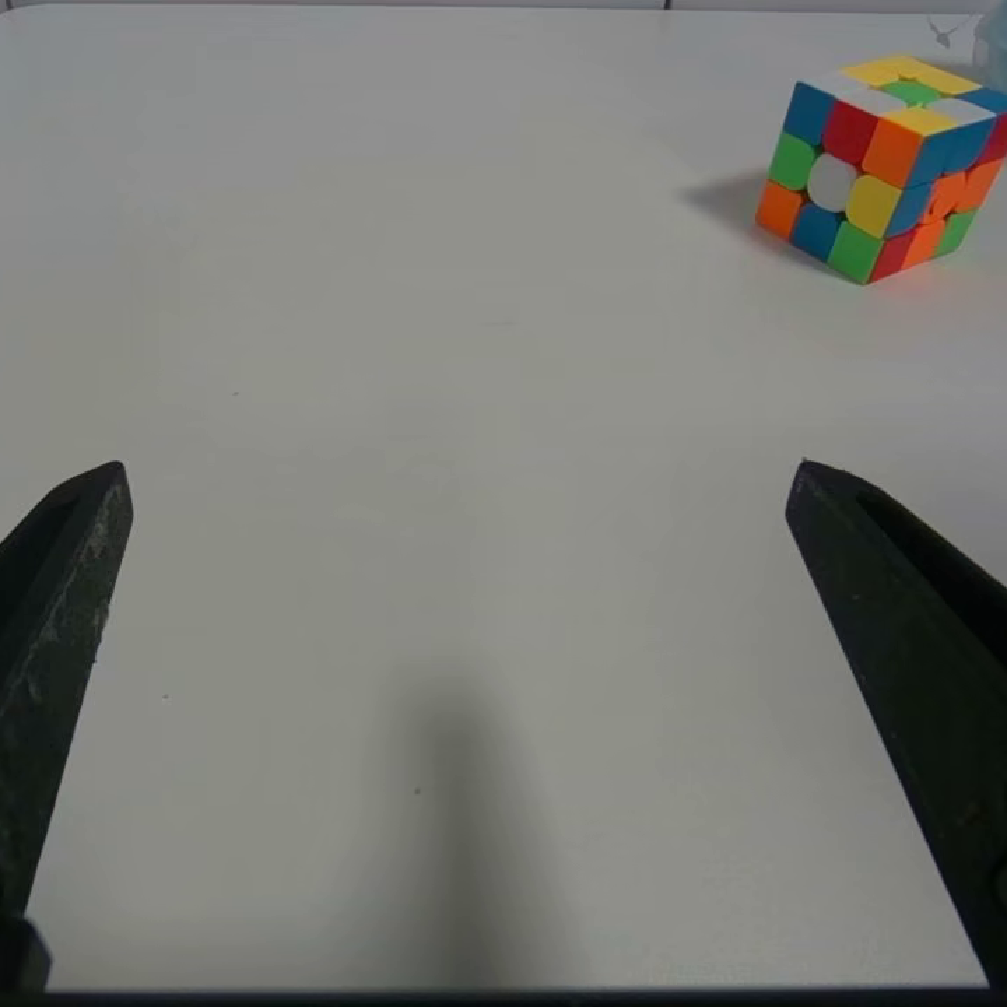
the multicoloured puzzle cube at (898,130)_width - 7.4 centimetres
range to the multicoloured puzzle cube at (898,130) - 28.9 centimetres
